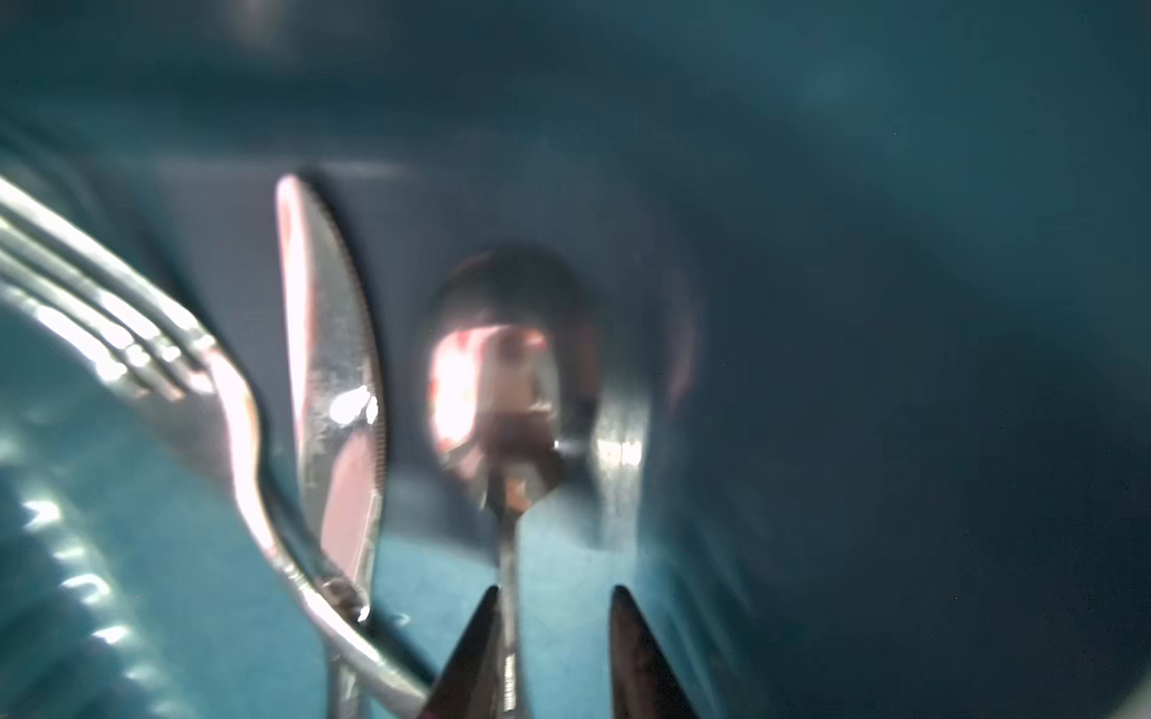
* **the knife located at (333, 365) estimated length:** 10 centimeters
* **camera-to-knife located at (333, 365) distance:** 8 centimeters
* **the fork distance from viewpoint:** 7 centimeters
